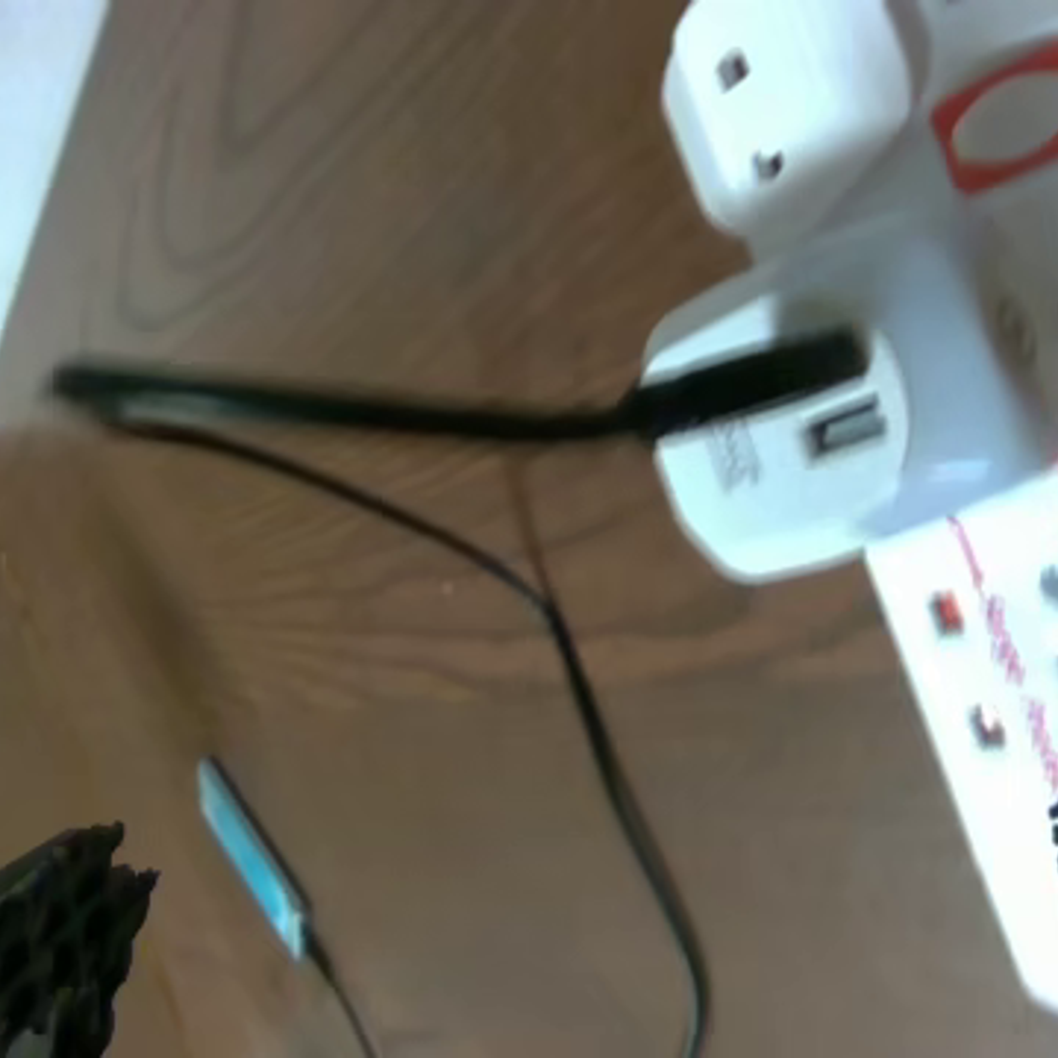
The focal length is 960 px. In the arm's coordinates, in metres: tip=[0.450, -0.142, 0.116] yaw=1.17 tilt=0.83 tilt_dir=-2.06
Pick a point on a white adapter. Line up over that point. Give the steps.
White adapter: pixel (847, 465)
Where the gripper would land: (1017, 587)
Error right in the image ≈ -0.015 m
Error up in the image ≈ 0.025 m
Image right, in the arm's axes = (cos(yaw), sin(yaw)) = (cos(1.17), sin(1.17)) = (0.390, 0.921)
Image up, in the arm's axes = (-sin(yaw), cos(yaw)) = (-0.921, 0.390)
Move = error right × image right + error up × image up = -0.015 × (0.390, 0.921) + 0.025 × (-0.921, 0.390) = (-0.029, -0.004) m
Target = tip + move = (0.450, -0.142) + (-0.029, -0.004) = (0.421, -0.146) m
Length of the move = √((-0.029)² + (-0.004)²) = 0.029 m
Lined up before moving (within 0.02 m)? 0.029 ≥ 0.02, so no
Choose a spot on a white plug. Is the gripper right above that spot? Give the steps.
White plug: pixel (789, 89)
Where the gripper would land: (1017, 587)
Error right in the image ≈ -0.049 m
Error up in the image ≈ 0.078 m
Image right, in the arm's axes = (cos(yaw), sin(yaw)) = (cos(1.17), sin(1.17)) = (0.390, 0.921)
Image up, in the arm's axes = (-sin(yaw), cos(yaw)) = (-0.921, 0.390)
Move = error right × image right + error up × image up = -0.049 × (0.390, 0.921) + 0.078 × (-0.921, 0.390) = (-0.091, -0.015) m
Target = tip + move = (0.450, -0.142) + (-0.091, -0.015) = (0.359, -0.157) m
Length of the move = √((-0.091)² + (-0.015)²) = 0.092 m
Lined up (within 0.02 m)? 0.092 ≥ 0.02, so no
